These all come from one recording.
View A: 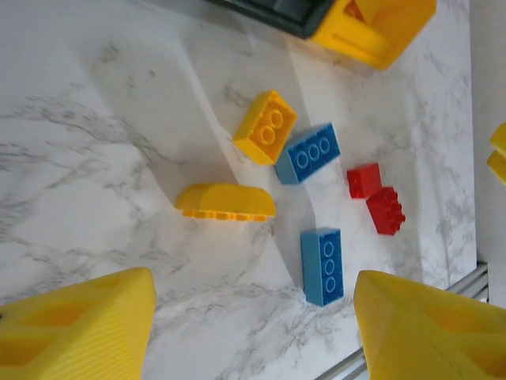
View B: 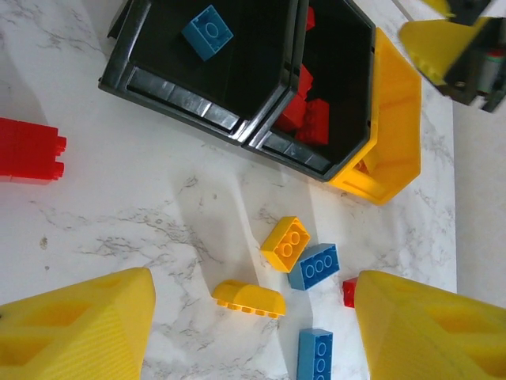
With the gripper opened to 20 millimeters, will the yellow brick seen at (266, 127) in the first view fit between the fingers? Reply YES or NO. NO
